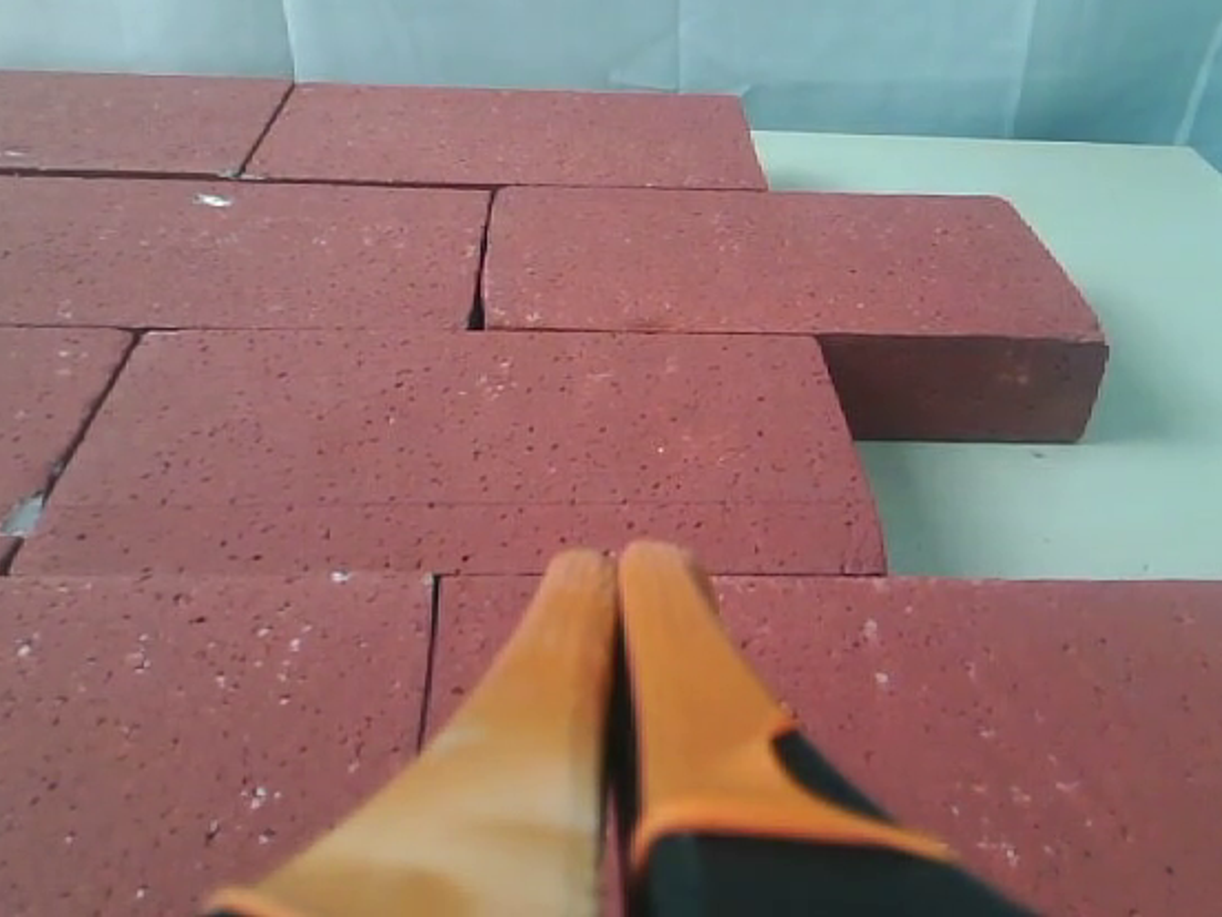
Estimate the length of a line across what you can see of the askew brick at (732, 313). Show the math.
True size ~ 23.2 cm
Edge pixels: (485, 308), (1096, 321)
Apparent size = sqrt((1096 - 485)**2 + (321 - 308)**2) = 611 px
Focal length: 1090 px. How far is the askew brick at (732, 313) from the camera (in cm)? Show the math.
Depth = focal length * true size / apparent size = 1090 * 23.2 / 611 = 41.4 cm
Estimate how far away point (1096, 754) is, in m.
0.259
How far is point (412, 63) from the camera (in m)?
0.721
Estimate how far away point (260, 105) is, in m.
0.559
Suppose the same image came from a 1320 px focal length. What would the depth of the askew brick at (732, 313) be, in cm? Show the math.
Depth = focal length * true size / apparent size = 1320 * 23.2 / 611 = 50.1 cm
